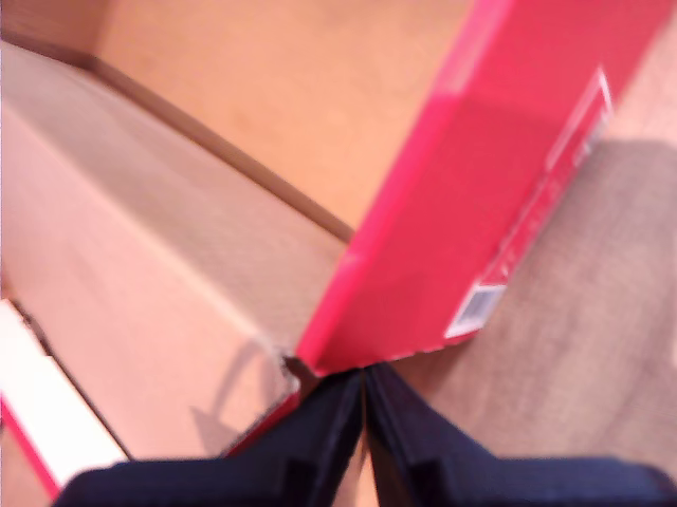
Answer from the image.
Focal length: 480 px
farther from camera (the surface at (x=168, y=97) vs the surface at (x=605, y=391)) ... the surface at (x=168, y=97)
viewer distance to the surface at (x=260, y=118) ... 257 mm
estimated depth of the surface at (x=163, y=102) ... 301 mm
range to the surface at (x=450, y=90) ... 86 mm
